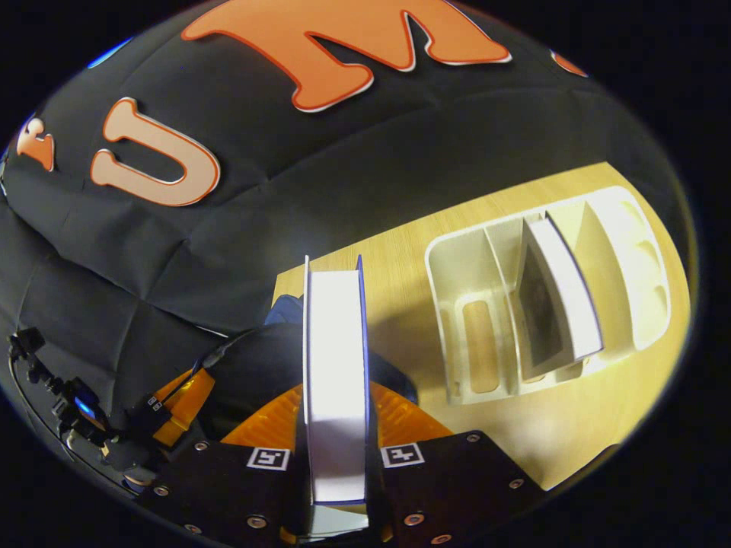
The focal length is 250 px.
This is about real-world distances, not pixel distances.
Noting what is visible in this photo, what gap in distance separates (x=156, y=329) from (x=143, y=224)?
366mm

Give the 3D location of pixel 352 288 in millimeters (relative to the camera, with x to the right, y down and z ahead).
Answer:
(-8, 10, 149)

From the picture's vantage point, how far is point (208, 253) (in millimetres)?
600

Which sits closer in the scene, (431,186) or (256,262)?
(431,186)

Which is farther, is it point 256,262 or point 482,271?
point 256,262

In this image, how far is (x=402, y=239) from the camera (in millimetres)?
605

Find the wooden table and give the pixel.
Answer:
(562, 434)

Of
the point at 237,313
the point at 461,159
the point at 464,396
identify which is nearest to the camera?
the point at 464,396

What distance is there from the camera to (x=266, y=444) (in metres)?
0.07

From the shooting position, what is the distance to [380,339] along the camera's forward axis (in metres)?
0.50

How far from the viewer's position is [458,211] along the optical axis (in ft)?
1.82

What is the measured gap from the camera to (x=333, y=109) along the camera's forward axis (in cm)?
28.0

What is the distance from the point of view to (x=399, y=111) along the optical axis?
0.966 feet

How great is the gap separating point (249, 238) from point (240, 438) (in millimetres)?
596

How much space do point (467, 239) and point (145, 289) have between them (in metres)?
0.86

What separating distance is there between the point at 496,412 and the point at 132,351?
959 mm

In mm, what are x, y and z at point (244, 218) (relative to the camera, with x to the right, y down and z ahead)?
(-275, -148, 500)

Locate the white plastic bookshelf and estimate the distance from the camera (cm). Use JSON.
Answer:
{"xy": [455, 305], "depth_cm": 43.6}

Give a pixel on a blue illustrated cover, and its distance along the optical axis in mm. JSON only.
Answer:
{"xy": [334, 364], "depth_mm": 124}

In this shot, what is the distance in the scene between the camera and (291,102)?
25.3cm
